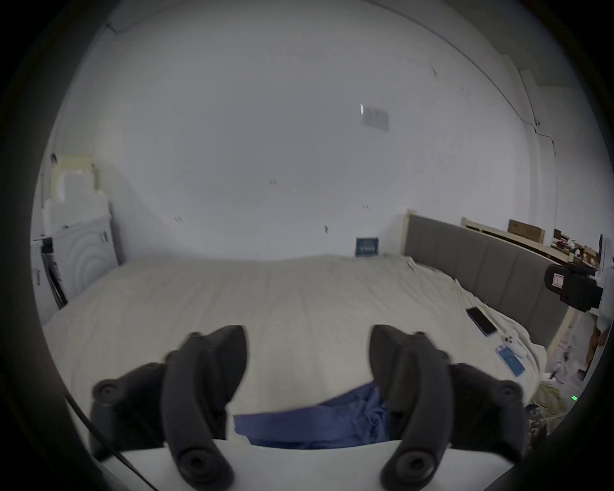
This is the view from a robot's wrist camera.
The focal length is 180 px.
Prompt: nearer the camera? pixel 204,214 or pixel 390,203
Response: pixel 204,214

Prompt: nearer the camera? pixel 306,306 or pixel 273,160
Response: pixel 306,306

Prompt: nearer the camera? pixel 405,260 or pixel 355,254
Response: pixel 405,260

Prompt: How far into the scene is pixel 448,146, counting from the camera?
Response: 111.3 cm

